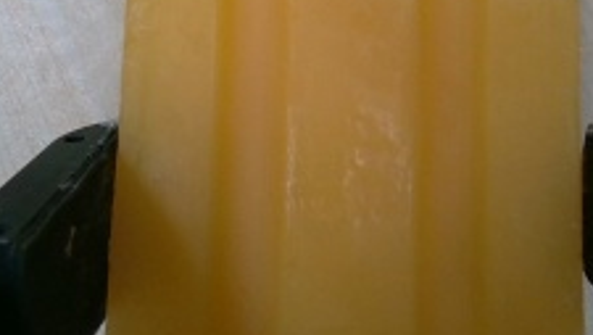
depth reading for the point at (494, 114): 3.4 inches
the point at (444, 225) depth value: 3.2 inches
the point at (357, 254) distance from lens: 2.9 inches
